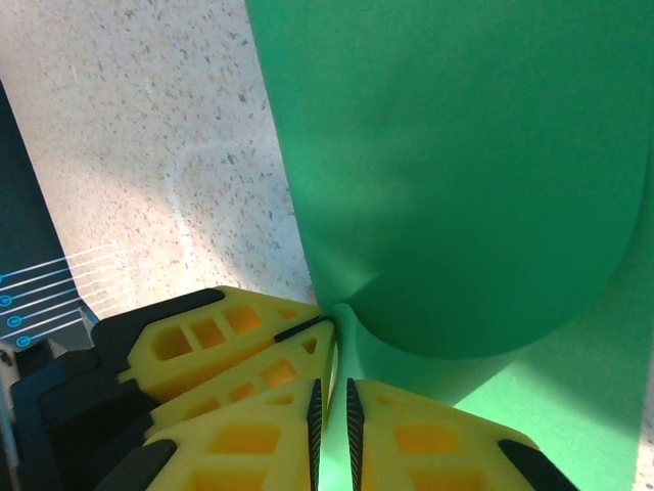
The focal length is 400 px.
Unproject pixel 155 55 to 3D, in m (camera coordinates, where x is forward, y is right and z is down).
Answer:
(0.175, -0.076, -0.086)

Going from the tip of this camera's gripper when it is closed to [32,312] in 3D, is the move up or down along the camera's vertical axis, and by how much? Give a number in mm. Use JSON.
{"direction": "down", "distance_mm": 65}

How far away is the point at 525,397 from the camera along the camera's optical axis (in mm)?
95

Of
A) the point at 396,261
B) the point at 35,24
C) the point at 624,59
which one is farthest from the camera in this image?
the point at 35,24

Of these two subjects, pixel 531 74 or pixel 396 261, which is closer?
pixel 531 74

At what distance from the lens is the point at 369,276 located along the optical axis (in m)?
0.119

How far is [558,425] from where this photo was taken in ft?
0.299

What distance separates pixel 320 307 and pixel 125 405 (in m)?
0.065

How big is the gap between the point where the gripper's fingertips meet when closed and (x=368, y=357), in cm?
3.9

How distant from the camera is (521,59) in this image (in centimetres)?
7.1

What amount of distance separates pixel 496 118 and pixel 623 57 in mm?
21

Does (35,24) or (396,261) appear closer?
(396,261)

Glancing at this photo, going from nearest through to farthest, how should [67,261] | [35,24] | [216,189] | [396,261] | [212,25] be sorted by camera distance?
[396,261] → [212,25] → [216,189] → [35,24] → [67,261]

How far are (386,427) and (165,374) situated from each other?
0.067 meters

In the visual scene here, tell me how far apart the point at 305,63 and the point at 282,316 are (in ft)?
0.253

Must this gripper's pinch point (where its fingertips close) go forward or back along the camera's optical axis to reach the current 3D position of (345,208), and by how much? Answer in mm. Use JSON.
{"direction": "forward", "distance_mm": 24}

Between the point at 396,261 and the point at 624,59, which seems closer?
the point at 624,59

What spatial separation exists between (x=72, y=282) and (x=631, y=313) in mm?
754

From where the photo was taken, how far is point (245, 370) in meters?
0.113

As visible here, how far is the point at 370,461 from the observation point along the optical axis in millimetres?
58

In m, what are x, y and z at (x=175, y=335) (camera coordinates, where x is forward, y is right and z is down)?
(0.119, -0.046, 0.025)

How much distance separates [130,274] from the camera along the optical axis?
1.108 feet

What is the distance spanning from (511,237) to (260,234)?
101mm

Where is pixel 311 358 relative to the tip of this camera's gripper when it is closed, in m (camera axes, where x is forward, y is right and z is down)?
(0.027, -0.007, -0.002)

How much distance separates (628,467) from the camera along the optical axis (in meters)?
0.083

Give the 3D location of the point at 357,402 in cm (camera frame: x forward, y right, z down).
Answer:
(7.7, 0.6, 3.0)

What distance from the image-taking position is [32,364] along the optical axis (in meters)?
0.130
